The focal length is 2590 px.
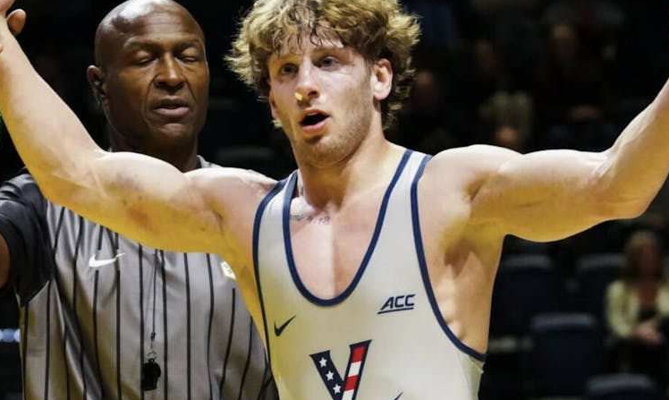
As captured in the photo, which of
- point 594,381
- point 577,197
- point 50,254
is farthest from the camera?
point 594,381

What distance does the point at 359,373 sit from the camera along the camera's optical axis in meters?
5.44

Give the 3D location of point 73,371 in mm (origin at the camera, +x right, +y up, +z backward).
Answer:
(-671, -442, -6648)

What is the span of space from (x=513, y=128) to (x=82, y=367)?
12.7m

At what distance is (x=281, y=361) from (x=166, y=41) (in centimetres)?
161

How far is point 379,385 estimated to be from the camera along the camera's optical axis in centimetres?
541

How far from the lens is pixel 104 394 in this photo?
6.68 m

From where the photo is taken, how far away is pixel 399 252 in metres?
5.49

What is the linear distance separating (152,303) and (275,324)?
3.78ft

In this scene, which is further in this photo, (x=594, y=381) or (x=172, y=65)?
(x=594, y=381)

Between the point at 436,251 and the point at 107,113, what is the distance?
74.7 inches

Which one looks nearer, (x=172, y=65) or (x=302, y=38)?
(x=302, y=38)

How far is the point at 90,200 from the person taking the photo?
5.72m

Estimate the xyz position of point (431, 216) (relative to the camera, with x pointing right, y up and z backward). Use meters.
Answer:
(0.21, -0.03, -5.54)

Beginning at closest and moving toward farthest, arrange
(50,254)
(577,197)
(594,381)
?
(577,197)
(50,254)
(594,381)

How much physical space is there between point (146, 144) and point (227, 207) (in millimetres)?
1163

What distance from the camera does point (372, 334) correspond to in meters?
5.44

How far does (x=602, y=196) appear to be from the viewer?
17.1ft

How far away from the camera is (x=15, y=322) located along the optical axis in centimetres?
1726

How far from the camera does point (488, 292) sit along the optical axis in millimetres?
5660

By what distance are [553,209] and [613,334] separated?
447 inches

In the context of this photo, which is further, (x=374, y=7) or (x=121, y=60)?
(x=121, y=60)

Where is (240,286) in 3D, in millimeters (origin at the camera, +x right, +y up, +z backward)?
(-220, -202, -6016)
